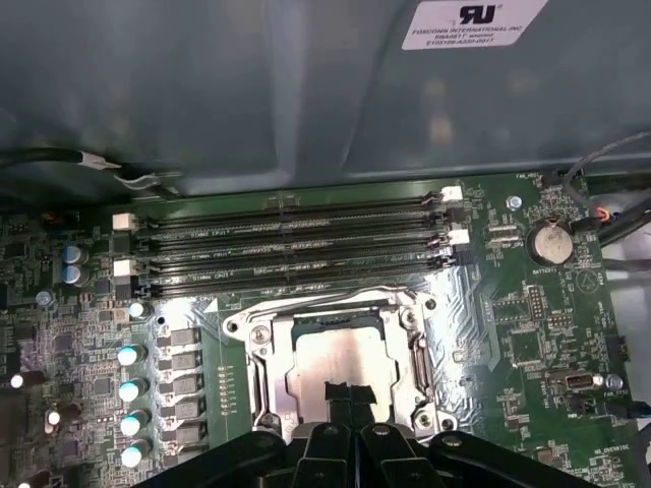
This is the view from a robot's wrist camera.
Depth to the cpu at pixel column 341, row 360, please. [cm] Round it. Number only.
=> 18
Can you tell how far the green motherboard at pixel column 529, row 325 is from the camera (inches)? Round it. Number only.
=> 8
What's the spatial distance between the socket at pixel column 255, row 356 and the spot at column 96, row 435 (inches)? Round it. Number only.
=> 3
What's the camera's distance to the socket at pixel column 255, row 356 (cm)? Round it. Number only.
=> 18
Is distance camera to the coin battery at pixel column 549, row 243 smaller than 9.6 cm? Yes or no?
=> No
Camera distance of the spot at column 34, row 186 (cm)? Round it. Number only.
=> 16
